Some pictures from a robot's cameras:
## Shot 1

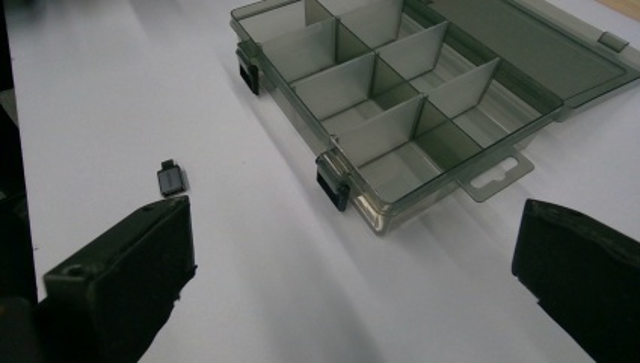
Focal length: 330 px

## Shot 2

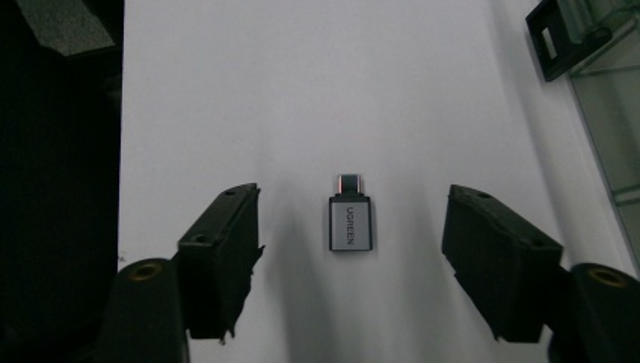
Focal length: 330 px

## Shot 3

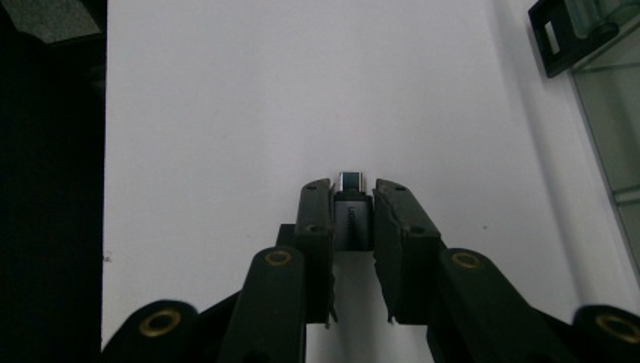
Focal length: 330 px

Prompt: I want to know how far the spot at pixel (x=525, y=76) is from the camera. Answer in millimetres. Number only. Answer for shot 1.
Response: 200

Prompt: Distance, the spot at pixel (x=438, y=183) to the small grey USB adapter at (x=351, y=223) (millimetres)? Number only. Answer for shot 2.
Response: 36

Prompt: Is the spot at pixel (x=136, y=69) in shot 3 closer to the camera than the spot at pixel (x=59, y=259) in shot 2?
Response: Yes

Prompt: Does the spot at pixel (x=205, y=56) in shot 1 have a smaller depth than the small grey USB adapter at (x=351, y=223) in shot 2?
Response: No

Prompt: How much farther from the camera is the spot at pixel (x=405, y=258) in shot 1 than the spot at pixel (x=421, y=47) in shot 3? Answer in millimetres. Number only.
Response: 57

